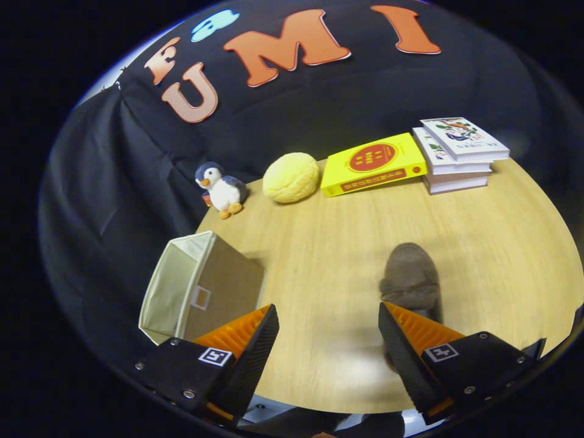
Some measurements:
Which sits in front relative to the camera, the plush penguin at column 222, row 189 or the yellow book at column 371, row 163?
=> The yellow book is closest.
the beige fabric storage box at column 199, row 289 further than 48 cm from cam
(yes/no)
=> No.
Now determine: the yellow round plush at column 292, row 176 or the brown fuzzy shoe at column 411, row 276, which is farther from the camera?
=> Probably the yellow round plush.
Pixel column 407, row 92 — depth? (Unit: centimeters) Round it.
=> 42 cm.
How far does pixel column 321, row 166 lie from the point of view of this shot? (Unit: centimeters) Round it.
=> Depth: 64 cm.
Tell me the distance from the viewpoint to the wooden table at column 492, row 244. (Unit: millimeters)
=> 210 mm from the camera.
